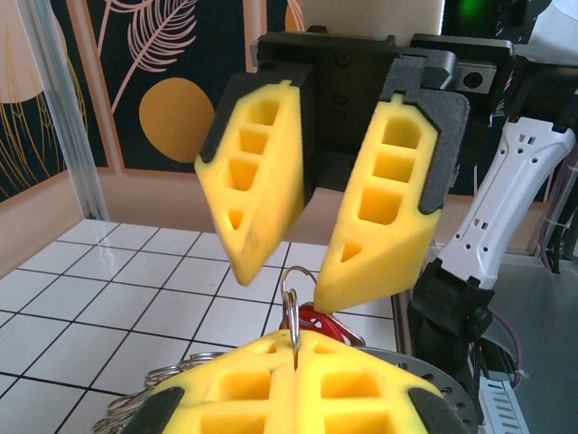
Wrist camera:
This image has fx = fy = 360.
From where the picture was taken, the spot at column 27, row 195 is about 28.5 inches away.
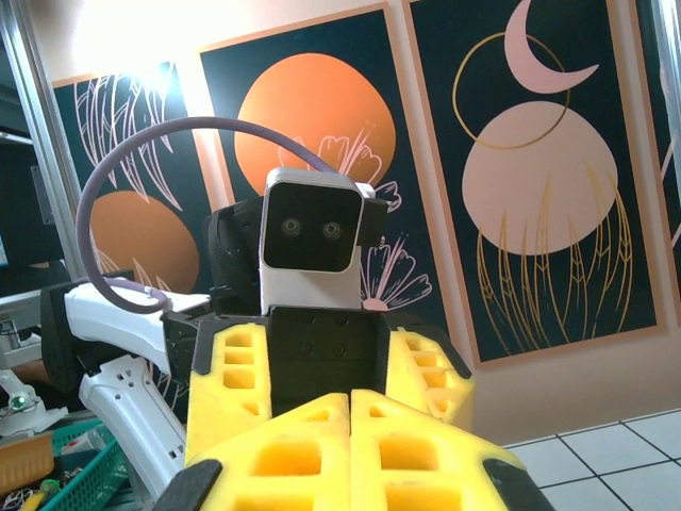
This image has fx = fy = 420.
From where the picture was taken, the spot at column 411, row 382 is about 5.9 inches away.
